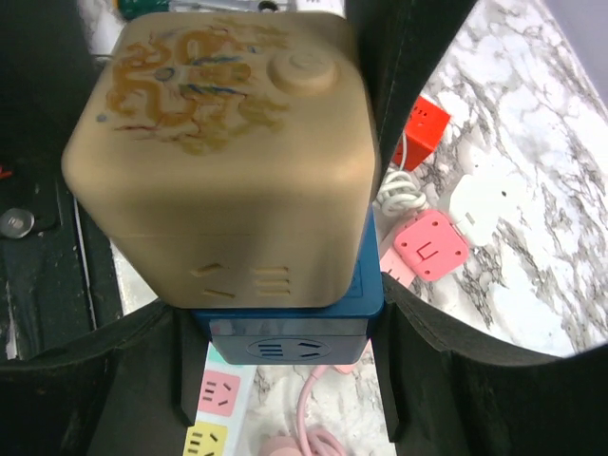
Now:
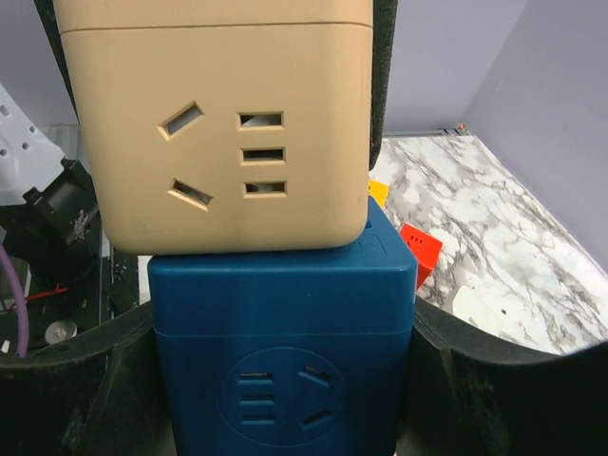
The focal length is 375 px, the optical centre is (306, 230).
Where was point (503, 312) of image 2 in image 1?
[503, 194]
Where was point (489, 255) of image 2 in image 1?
[502, 126]
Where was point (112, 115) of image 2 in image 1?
moved
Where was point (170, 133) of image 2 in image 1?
moved
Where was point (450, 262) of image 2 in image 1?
[456, 135]
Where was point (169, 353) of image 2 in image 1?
on the gripper
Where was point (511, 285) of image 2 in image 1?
[519, 163]
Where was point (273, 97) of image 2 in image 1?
moved
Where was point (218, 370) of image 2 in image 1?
moved
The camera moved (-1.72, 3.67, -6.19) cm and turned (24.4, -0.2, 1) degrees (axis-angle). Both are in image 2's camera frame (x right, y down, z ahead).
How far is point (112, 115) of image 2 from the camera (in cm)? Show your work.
In image 1: it moved, so can't triangulate
Depth ≈ 6.5 cm
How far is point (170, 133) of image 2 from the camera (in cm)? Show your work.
In image 1: it moved, so can't triangulate
Depth ≈ 6.8 cm
